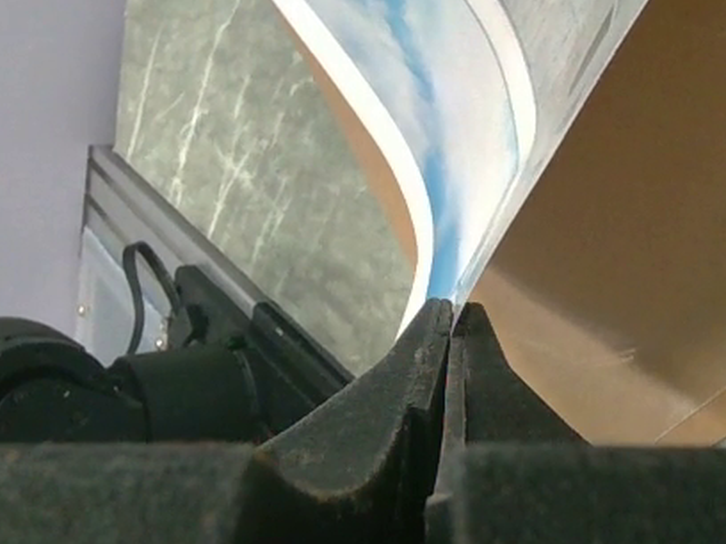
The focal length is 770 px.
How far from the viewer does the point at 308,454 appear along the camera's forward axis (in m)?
0.079

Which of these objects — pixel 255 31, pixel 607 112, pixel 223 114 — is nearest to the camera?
pixel 607 112

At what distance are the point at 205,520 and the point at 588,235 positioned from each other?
0.693 feet

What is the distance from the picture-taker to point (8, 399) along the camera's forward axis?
32.6 cm

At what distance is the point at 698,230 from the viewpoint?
198mm

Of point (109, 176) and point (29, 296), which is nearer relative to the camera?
point (109, 176)

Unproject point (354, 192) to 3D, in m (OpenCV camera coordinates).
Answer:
(-0.003, -0.035, 0.340)

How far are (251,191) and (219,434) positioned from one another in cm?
12.5

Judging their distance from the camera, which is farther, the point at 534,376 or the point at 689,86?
the point at 534,376

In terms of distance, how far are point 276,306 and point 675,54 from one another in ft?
0.849

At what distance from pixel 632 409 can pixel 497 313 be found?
0.203ft

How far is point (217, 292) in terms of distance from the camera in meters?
0.453

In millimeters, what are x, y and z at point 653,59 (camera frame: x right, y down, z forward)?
(81, -60, 204)

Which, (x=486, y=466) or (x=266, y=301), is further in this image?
(x=266, y=301)

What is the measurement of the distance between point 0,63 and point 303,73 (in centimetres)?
30.1

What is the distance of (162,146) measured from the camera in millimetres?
519

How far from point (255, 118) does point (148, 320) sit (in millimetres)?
176

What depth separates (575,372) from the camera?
9.42 inches

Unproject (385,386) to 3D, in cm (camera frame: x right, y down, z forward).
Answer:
(0.3, 1.5, 10.1)

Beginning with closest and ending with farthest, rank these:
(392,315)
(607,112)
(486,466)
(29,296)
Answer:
(486,466) → (607,112) → (392,315) → (29,296)

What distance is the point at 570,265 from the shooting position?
23.7 centimetres

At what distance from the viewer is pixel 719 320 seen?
19.5cm

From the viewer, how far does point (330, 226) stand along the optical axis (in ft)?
1.178
